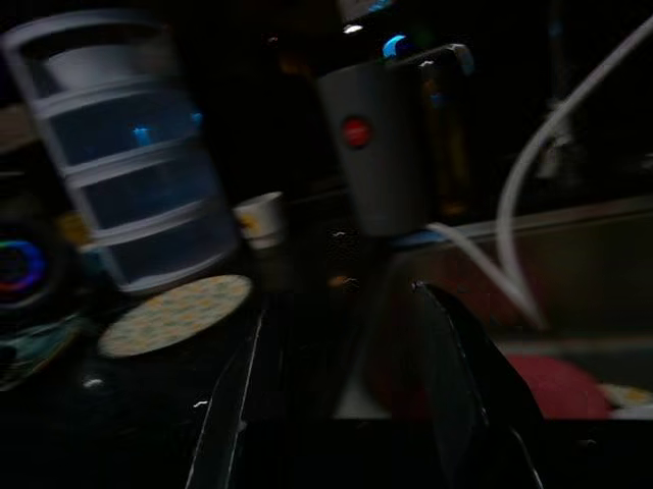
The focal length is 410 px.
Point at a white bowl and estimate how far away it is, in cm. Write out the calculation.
Position in the image: (94, 65)
Edges: (51, 74), (137, 57)
Apparent size = √((137 - 51)² + (74 - 57)²) = 88 px
Real size ≈ 12.8 cm
Depth = focal length · real size / apparent size = 410 · 12.8 / 88 = 59.6 cm
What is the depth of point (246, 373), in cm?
7.7
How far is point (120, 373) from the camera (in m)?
0.400
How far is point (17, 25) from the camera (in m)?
0.622
